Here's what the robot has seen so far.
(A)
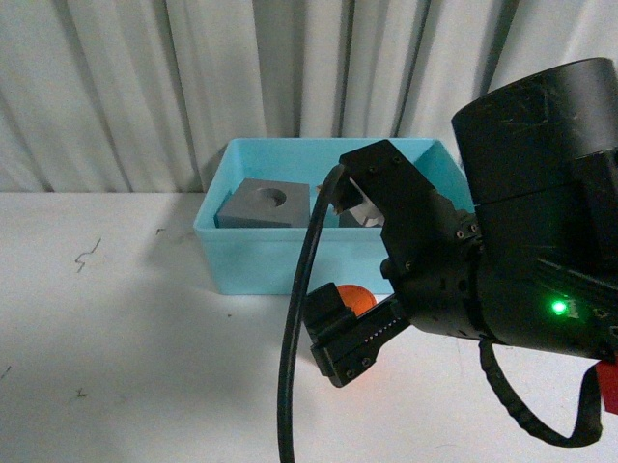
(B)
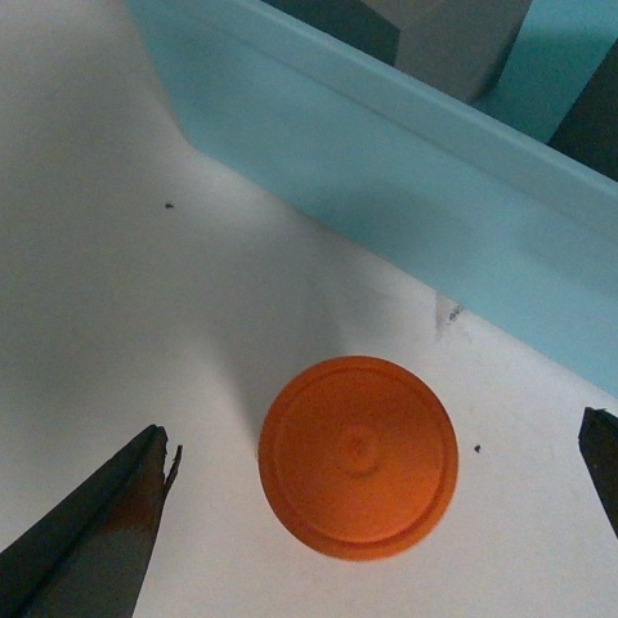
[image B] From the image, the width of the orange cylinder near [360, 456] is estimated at 1.8 inches.
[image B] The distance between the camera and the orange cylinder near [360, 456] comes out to 4.6 inches.
